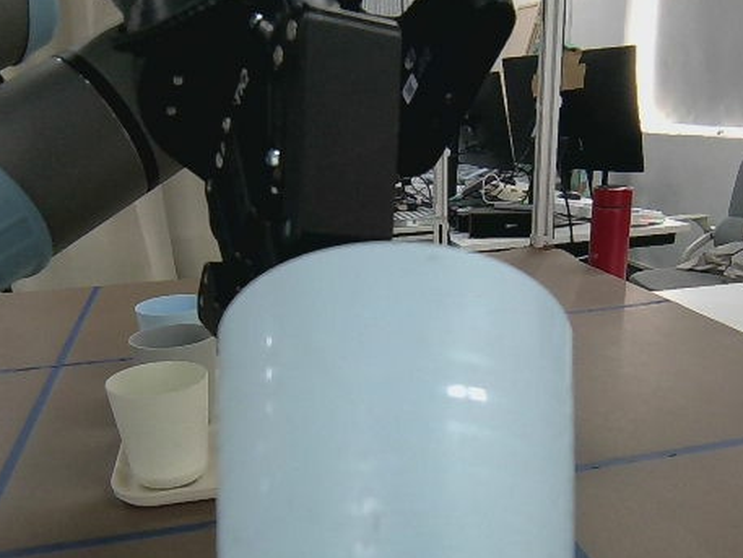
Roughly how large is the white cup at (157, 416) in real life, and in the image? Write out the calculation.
Real size ≈ 10.1 cm
Opposite edges: (156, 363), (159, 488)
Size in pixels = √((159 − 156)² + (488 − 363)²) = 125 px
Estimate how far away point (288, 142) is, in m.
0.204
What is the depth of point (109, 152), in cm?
31.4
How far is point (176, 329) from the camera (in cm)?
69.3
